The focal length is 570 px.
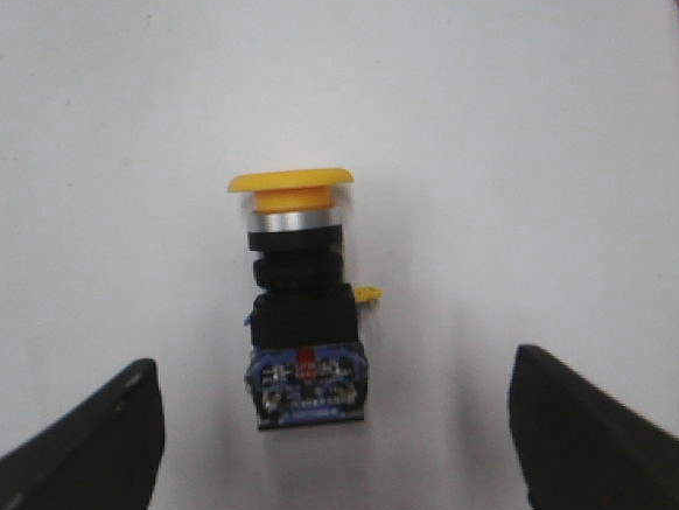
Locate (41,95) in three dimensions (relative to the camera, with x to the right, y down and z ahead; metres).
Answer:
(-0.090, -0.048, 0.174)

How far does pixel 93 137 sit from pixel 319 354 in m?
0.10

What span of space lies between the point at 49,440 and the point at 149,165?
108 millimetres

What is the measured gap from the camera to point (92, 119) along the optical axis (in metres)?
0.17

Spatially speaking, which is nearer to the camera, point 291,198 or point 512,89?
point 291,198

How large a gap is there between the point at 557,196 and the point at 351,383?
87mm

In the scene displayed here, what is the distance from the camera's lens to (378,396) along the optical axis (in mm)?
183

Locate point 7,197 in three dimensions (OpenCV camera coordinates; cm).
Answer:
(-10.0, -1.7, 17.4)

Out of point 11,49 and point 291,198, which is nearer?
point 291,198

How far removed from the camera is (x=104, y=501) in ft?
0.29

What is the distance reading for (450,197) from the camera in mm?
177

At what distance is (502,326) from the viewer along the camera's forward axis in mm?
181

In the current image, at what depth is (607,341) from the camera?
0.18m

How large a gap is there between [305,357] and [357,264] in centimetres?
4.1

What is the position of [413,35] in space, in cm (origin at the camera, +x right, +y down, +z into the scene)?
(2.3, -6.7, 17.3)

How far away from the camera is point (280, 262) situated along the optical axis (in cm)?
15.3

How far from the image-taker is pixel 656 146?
17.7cm

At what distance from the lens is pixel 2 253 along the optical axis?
17.5 centimetres

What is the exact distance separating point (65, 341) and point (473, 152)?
13.8cm

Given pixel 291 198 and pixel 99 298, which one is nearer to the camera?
pixel 291 198

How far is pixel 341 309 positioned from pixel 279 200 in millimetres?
33
